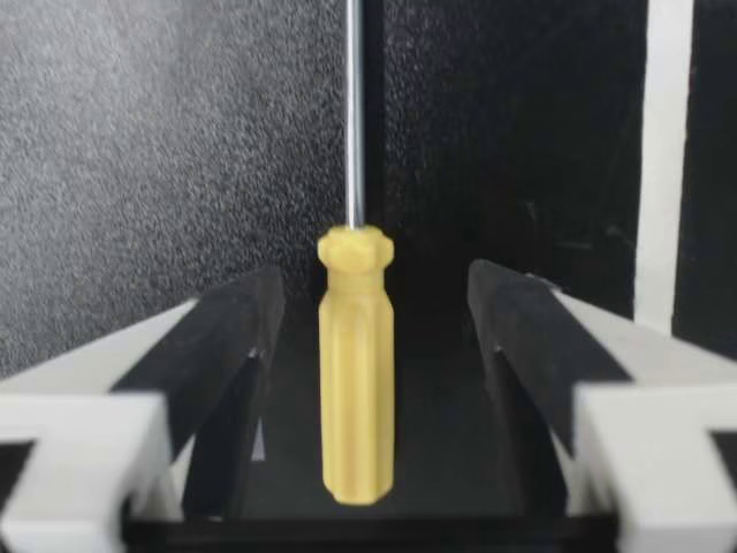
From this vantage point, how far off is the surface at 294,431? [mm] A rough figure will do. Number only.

180

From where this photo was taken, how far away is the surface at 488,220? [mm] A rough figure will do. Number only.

161

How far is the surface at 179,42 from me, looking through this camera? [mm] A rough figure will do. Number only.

158

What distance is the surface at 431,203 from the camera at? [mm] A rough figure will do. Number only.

161

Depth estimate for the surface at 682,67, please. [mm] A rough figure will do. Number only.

149

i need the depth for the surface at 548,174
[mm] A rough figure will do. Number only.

157

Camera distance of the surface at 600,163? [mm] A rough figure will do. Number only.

155

